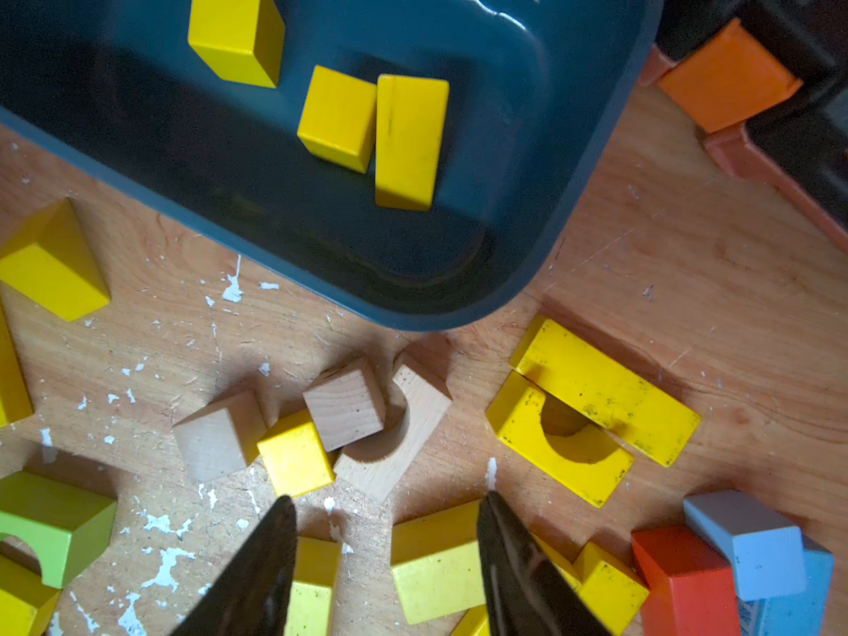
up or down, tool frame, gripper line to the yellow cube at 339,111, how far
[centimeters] 9.1 cm up
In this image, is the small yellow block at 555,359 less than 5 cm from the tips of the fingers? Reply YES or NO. NO
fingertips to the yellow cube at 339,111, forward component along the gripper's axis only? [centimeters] 11.2 cm
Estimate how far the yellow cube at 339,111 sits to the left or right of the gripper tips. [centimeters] 2.4 cm to the left
